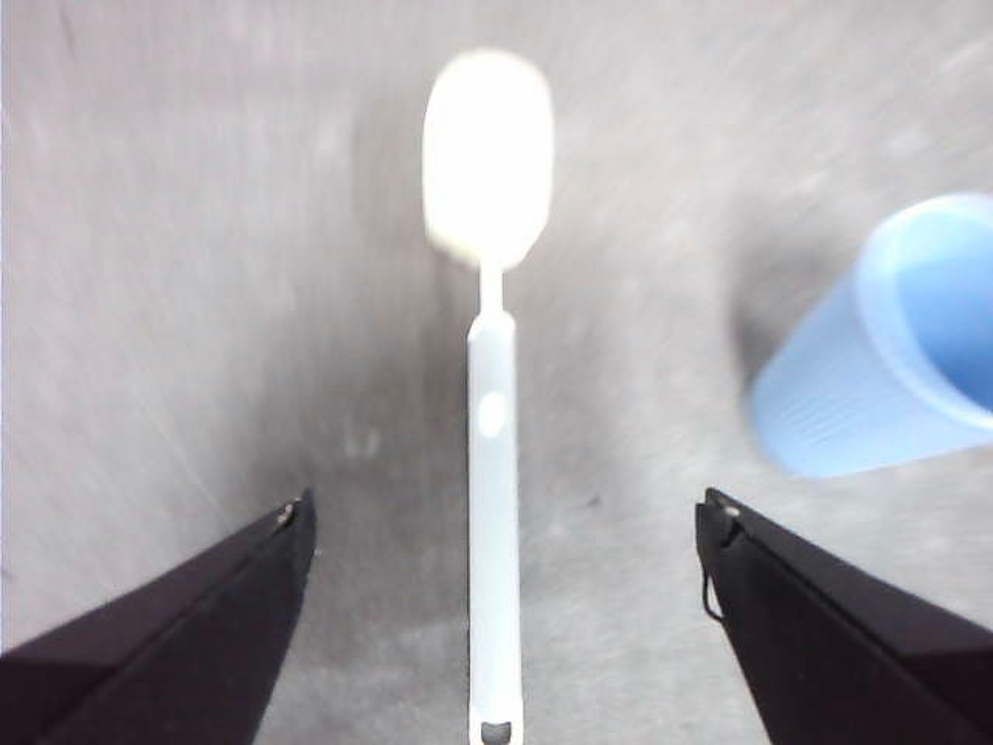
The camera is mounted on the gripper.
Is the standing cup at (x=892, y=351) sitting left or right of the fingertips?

Right.

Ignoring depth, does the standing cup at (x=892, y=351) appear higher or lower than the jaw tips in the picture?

Higher.

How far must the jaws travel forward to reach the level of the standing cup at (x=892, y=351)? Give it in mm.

90 millimetres.

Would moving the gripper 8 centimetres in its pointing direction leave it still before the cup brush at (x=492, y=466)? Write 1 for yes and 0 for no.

1

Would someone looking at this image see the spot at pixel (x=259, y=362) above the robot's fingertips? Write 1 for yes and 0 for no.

1.

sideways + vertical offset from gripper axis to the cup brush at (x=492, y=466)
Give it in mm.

6 millimetres left, 66 millimetres down.

